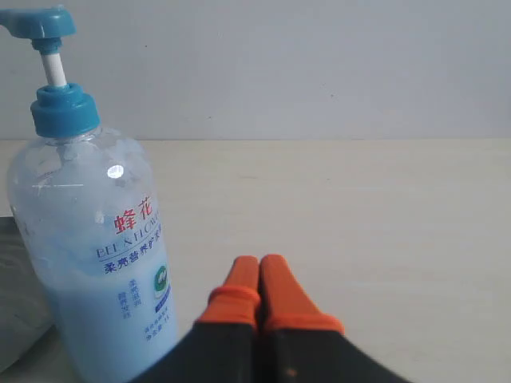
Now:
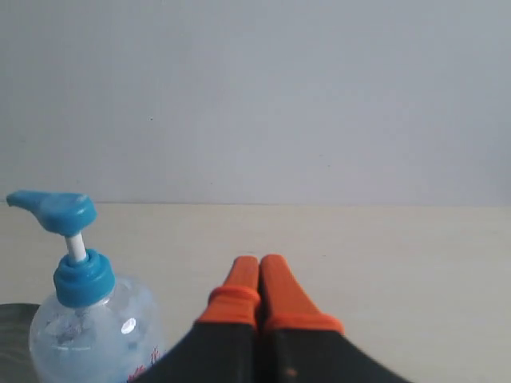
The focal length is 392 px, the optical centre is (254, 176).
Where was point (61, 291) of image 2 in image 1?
[39, 119]
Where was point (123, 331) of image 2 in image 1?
[109, 174]
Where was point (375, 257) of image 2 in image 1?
[378, 178]
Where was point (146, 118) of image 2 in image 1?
[139, 42]
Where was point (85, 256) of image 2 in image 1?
[64, 84]
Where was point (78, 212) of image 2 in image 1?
[53, 17]
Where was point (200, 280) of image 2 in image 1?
[197, 199]
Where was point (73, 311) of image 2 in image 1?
[55, 148]
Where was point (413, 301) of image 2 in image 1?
[418, 212]
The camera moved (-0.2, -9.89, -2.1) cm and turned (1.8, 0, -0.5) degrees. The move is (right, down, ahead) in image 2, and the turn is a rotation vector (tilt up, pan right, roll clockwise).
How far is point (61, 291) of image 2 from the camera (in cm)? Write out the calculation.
In image 1: (39, 119)
Lens distortion: small
With the camera's turn undone = (39, 119) rotated by (-1.8, 0, 0.5) degrees = (40, 130)
Shift in y = 130 − 291 = -161 px
Pixels from centre = 130 − 176 = -46 px
Depth = (focal length × move down − pixels from centre × move ahead) / shift = (392 × (-9.89) − (-46) × (-2.1)) / (-161) = (-3876.88 − 96.6) / (-161) = -3973.48 / (-161) = 24.7 cm
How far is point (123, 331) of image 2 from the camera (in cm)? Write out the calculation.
In image 1: (109, 174)
Lens distortion: small
With the camera's turn undone = (109, 174) rotated by (-1.8, 0, 0.5) degrees = (109, 185)
Shift in y = 185 − 331 = -146 px
Pixels from centre = 185 − 176 = 9 px
Depth = (focal length × move down − pixels from centre × move ahead) / shift = (392 × (-9.89) − 9 × (-2.1)) / (-146) = (-3876.88 − (-18.9)) / (-146) = -3857.98 / (-146) = 26.4 cm
